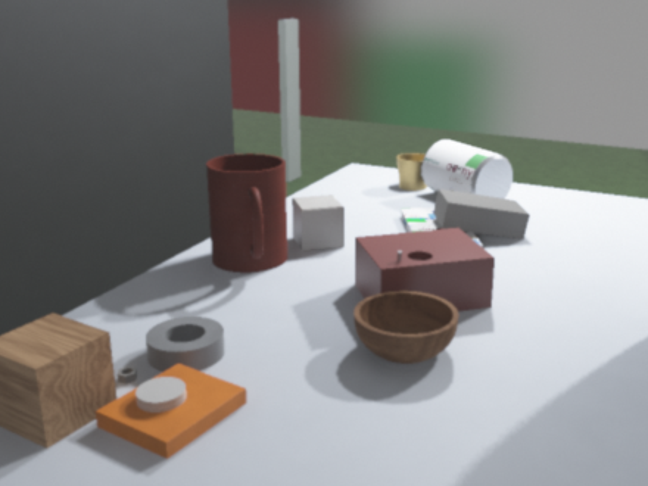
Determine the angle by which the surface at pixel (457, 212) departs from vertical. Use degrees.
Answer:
1
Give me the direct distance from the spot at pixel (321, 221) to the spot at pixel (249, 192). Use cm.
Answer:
11.8
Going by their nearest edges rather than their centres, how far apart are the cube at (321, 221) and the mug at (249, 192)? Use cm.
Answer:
1.8
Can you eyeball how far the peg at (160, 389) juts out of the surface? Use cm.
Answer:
0.8
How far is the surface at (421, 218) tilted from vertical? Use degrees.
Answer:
90
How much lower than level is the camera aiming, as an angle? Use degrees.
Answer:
20
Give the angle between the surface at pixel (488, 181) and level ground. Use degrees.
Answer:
90
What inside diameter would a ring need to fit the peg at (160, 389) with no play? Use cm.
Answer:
3.3
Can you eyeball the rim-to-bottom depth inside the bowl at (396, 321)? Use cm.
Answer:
2.7
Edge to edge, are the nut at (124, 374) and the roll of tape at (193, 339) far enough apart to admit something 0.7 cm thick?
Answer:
yes
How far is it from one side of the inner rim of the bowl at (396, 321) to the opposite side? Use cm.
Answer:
7.7
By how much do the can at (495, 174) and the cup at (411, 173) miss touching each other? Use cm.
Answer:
0.9
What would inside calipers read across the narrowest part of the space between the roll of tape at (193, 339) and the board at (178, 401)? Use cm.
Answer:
0.6
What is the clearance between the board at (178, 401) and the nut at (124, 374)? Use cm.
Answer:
2.4
